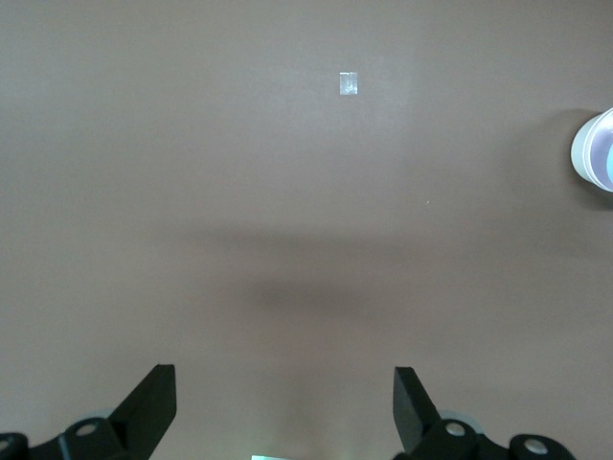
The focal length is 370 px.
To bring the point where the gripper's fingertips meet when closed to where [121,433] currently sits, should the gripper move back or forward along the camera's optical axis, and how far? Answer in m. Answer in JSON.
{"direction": "back", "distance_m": 0.052}

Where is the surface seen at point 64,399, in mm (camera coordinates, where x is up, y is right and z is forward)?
(-295, -438, 658)

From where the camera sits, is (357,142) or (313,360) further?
(313,360)

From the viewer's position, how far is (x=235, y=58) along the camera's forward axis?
527 mm

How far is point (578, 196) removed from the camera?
55.1 cm

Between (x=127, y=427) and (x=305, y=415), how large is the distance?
59.3 centimetres

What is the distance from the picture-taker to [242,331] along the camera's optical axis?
616 mm

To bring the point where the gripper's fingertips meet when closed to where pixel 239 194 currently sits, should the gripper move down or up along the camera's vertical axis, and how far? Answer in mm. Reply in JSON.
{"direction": "up", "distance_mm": 123}

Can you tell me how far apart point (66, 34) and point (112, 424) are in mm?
611

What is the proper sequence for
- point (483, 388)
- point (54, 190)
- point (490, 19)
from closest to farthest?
point (490, 19) < point (54, 190) < point (483, 388)

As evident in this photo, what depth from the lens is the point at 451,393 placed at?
2.054 feet

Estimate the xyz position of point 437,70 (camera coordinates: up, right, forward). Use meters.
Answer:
(0.231, 0.180, 0.521)

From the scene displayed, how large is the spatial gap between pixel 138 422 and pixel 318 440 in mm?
624

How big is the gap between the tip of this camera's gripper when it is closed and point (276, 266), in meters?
0.428

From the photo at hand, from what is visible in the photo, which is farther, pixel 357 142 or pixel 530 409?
pixel 530 409

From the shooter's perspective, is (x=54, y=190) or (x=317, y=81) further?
(x=54, y=190)

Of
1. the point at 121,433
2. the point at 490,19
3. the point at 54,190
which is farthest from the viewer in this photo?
the point at 54,190

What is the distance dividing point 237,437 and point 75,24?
0.707 metres

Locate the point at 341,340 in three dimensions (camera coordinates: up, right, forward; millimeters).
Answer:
(-176, 53, 613)

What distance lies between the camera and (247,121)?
1.785ft

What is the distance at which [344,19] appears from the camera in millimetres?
511

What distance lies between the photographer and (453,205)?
560 millimetres

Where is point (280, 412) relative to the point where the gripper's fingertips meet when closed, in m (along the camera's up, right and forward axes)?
(-0.250, -0.041, 0.483)

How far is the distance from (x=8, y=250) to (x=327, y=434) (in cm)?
62.0

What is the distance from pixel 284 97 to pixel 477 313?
45.1cm

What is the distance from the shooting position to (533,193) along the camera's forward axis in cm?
55.2

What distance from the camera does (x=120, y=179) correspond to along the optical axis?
0.570 meters
